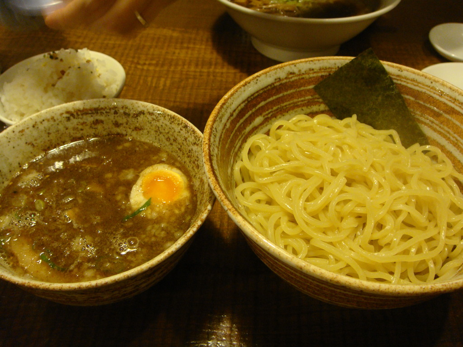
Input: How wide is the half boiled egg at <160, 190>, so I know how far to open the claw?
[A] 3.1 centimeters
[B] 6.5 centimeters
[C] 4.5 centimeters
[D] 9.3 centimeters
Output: C
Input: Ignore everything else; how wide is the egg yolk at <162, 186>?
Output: 3.1 centimeters
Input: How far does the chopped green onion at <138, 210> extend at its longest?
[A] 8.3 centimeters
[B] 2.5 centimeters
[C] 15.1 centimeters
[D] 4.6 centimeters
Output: B
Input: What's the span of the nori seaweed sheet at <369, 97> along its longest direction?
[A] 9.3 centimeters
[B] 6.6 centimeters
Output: A
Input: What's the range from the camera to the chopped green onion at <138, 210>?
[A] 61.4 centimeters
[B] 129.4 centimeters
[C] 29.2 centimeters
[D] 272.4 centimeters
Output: C
